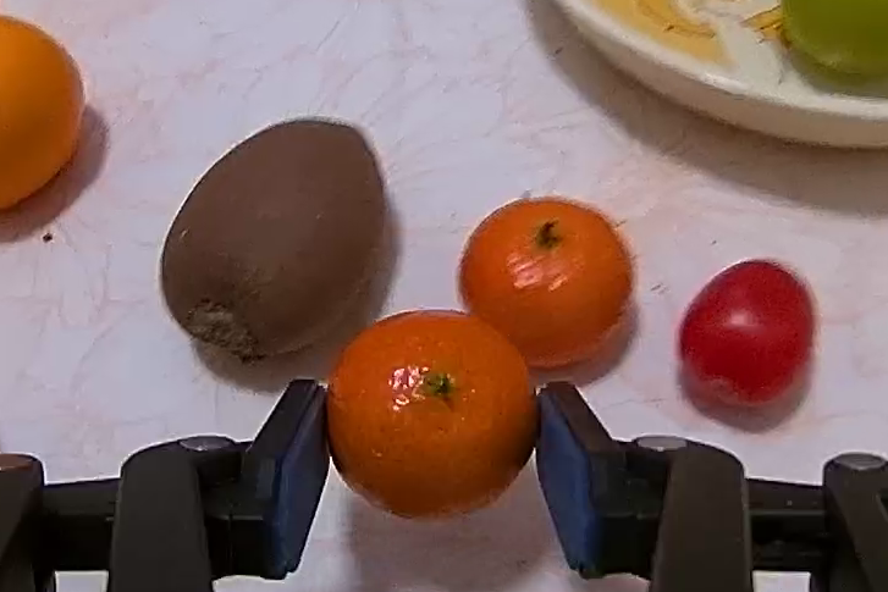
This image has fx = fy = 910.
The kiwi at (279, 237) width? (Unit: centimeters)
Approx. 6.3 cm
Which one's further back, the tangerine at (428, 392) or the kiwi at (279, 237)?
The kiwi
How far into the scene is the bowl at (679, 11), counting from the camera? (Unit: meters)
Approx. 0.274 m
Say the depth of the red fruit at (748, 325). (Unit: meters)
Approx. 0.182 m
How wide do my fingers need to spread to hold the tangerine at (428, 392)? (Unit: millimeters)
Approx. 30 mm
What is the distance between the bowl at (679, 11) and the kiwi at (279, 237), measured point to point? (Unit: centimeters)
Approx. 15.1 cm
